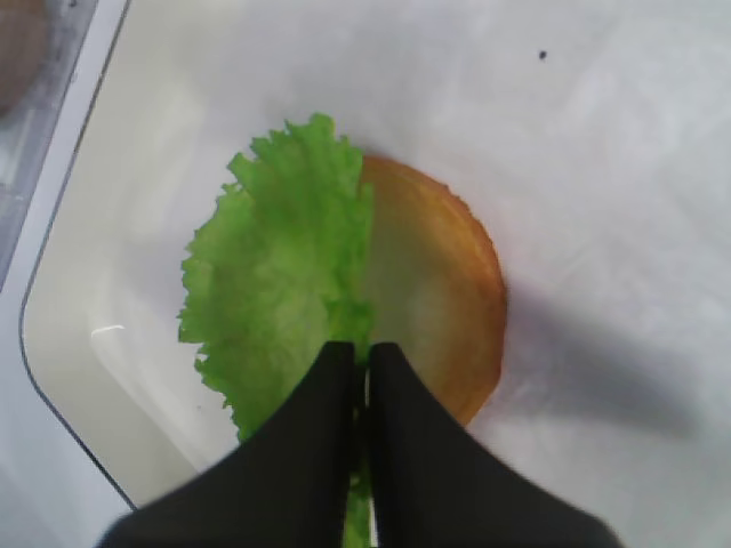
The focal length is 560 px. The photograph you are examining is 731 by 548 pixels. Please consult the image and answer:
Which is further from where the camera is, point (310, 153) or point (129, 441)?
point (129, 441)

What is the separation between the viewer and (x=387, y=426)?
0.085 m

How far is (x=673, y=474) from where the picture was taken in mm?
143

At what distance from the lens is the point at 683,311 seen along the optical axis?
13.9cm

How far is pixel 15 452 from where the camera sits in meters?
0.294

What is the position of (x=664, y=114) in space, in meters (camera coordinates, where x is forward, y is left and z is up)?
(0.138, -0.072, 0.035)

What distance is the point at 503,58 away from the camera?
0.509ft

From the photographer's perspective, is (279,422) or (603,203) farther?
(603,203)

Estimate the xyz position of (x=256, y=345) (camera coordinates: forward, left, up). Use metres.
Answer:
(0.181, 0.037, -0.029)

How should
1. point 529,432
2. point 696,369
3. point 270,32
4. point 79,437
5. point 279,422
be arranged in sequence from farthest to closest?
1. point 79,437
2. point 270,32
3. point 529,432
4. point 696,369
5. point 279,422

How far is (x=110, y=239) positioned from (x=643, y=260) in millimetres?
202

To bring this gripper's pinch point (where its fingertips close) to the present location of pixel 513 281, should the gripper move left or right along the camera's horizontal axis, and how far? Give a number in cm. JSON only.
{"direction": "right", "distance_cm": 4.2}

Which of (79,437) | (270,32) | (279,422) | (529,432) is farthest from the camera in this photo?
(79,437)

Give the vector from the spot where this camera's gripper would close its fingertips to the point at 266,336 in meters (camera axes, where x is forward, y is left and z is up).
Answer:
(0.056, 0.032, 0.000)

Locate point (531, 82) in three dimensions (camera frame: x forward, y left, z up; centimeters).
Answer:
(15.2, -4.4, 4.7)

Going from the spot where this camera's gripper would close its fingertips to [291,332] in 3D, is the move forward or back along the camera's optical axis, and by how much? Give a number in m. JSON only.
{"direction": "forward", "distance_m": 0.051}

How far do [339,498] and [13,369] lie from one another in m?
0.264

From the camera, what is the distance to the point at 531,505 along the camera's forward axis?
0.200 feet

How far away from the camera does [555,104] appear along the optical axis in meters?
0.150

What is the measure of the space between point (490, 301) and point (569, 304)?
0.071ft

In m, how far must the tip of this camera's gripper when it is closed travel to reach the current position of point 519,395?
0.060

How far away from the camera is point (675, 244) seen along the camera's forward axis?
0.139m

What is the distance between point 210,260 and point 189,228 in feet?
0.113

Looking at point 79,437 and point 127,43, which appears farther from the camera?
point 79,437

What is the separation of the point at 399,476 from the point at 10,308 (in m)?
0.283

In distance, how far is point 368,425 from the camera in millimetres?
115

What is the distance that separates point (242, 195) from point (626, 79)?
0.381ft
